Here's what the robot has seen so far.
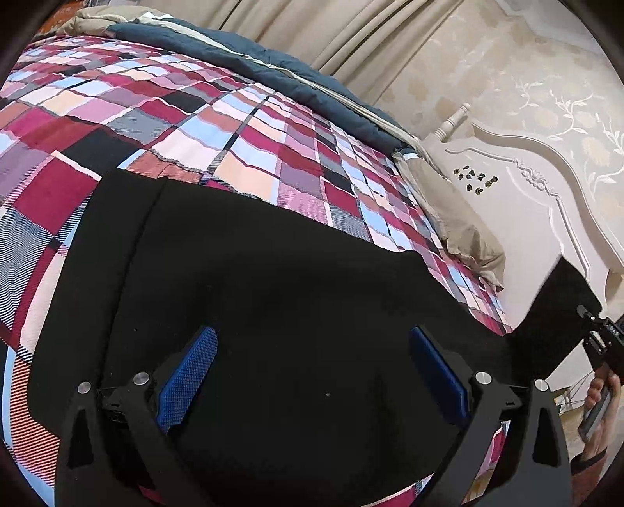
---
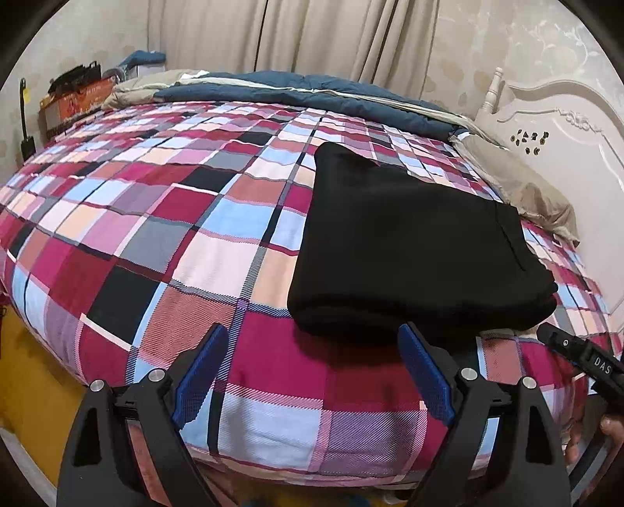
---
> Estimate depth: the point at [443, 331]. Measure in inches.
5.7 inches.
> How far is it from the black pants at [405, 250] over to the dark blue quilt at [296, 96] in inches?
31.3 inches.
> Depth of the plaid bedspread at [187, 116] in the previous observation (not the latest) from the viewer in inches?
9.0 inches.
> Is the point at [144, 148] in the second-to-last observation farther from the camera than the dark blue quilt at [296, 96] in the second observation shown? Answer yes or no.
No.
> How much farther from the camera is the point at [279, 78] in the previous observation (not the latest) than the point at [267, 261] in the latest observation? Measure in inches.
15.3 inches.
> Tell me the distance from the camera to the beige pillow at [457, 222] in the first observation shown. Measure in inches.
20.9 inches.
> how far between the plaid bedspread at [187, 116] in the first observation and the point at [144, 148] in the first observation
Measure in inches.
4.2 inches.
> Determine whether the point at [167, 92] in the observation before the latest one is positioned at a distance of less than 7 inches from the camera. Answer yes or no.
No.
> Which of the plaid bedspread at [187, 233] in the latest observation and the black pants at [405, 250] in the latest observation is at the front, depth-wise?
The black pants.
